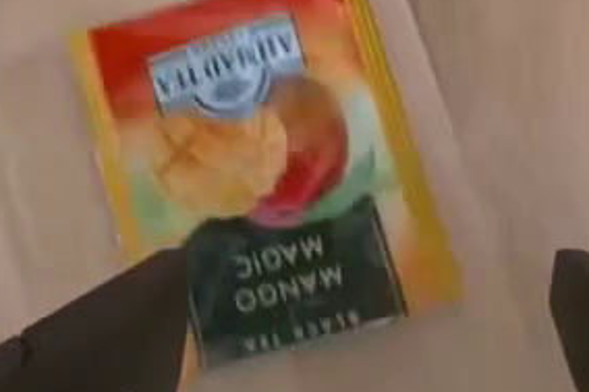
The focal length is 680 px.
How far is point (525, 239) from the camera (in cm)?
13.6
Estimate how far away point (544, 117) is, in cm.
13.8
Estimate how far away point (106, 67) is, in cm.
14.6
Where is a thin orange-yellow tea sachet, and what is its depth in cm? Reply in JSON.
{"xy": [262, 162], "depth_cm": 13.9}
